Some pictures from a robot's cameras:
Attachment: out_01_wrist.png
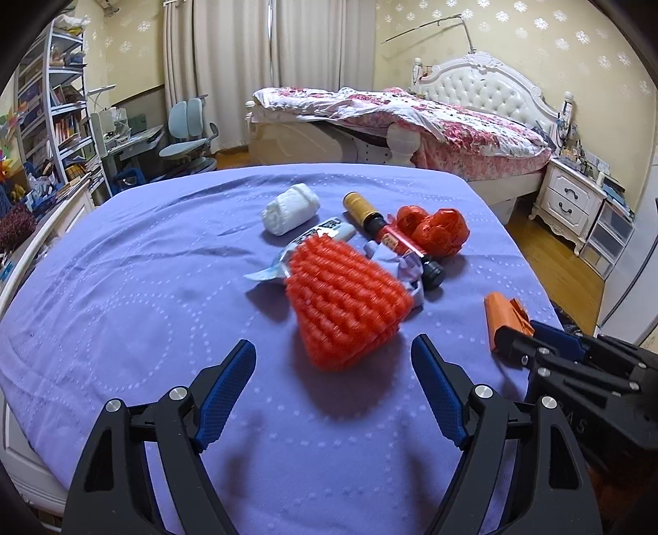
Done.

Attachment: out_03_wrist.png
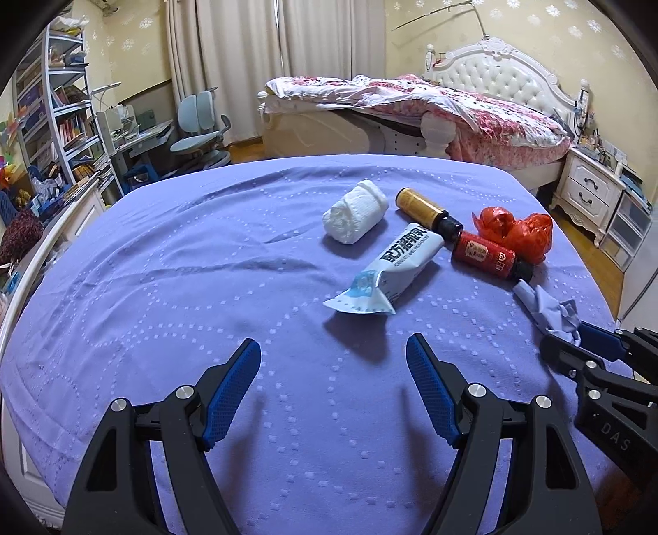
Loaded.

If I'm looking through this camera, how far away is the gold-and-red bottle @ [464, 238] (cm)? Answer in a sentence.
The range from the camera to the gold-and-red bottle @ [464, 238] is 17.7 cm.
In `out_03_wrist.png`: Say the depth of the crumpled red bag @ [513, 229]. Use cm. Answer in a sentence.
The range from the camera to the crumpled red bag @ [513, 229] is 16.1 cm.
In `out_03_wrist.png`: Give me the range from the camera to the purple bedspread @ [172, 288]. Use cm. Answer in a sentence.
The range from the camera to the purple bedspread @ [172, 288] is 18.4 cm.
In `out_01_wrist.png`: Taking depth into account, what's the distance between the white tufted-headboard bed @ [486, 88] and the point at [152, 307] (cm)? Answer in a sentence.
In the real scene, the white tufted-headboard bed @ [486, 88] and the point at [152, 307] are separated by 282.6 cm, point to point.
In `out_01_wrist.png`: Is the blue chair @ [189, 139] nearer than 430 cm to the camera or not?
yes
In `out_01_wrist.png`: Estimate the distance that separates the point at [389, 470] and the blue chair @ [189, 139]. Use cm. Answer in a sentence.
The 3D distance between the point at [389, 470] and the blue chair @ [189, 139] comes to 263.8 cm.
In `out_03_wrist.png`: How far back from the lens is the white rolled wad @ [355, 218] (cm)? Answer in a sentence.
The estimated depth of the white rolled wad @ [355, 218] from the camera is 18.8 cm.
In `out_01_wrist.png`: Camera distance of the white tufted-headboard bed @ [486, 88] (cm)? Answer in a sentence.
The distance between the lens and the white tufted-headboard bed @ [486, 88] is 156.2 cm.
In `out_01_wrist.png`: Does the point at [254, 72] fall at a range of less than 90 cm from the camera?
no
